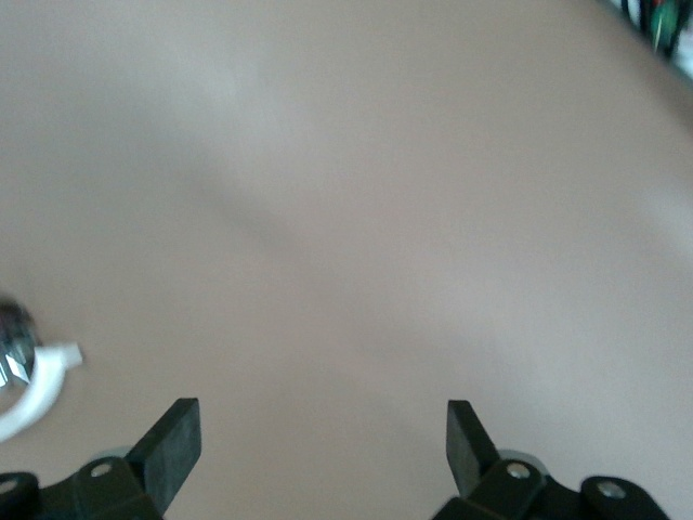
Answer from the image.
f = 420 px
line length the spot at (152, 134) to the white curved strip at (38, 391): 0.27 m
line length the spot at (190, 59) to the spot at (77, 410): 0.36 m
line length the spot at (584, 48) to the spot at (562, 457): 0.40 m
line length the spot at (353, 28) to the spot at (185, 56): 0.16 m
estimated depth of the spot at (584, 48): 0.39 m
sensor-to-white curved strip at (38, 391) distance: 0.39 m
